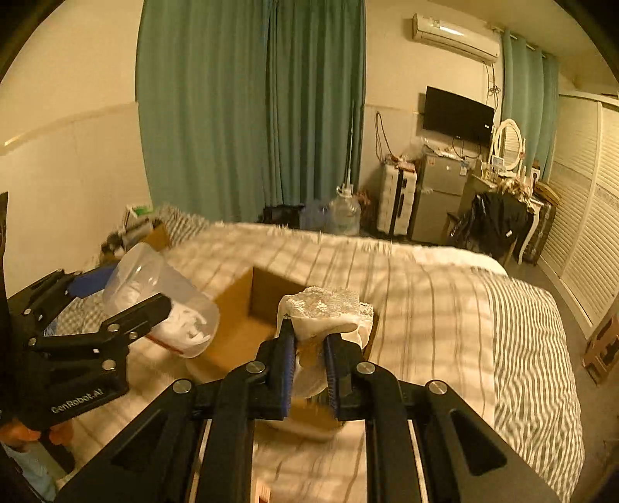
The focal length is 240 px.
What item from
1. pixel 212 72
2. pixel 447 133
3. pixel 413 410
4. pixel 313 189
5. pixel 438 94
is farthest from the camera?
pixel 313 189

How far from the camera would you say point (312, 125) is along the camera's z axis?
2.064 meters

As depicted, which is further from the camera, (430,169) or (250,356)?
(430,169)

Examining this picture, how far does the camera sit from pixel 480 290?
1.282 feet

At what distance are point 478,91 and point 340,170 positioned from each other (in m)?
1.715

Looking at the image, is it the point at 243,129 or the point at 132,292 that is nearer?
the point at 132,292

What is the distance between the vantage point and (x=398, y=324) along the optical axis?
1.291 feet

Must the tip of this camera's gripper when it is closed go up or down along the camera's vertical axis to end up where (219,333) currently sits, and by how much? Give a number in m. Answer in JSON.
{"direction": "down", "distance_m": 0.079}

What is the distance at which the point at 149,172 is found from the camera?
2.860 feet

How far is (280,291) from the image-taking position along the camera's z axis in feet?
1.270

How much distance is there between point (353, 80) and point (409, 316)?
2.254 metres

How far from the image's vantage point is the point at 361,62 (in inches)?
62.39

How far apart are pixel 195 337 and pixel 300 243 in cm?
48.8

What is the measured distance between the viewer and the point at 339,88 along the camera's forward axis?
1.811 meters

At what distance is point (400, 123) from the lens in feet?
6.009

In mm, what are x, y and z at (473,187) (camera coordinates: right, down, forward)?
(1496, -653, 1732)

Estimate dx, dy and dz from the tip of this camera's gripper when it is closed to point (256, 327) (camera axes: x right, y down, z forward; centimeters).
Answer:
(-9.6, 8.5, 28.1)

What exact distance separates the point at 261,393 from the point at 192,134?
1.434m

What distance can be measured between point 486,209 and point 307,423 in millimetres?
1411

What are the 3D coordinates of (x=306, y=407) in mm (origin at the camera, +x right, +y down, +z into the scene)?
(-2, 146, 203)

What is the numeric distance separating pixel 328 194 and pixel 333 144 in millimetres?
524

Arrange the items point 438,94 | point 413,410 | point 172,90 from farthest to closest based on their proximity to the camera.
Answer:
point 438,94 → point 172,90 → point 413,410

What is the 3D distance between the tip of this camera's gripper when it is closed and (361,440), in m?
0.209

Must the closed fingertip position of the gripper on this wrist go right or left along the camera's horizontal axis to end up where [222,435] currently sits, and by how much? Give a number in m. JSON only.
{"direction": "left", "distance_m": 0.023}

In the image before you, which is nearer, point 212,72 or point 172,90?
point 172,90

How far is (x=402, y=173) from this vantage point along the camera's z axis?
1699 millimetres

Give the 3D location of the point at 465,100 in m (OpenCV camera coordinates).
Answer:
(1.436, -1.462, 1.460)
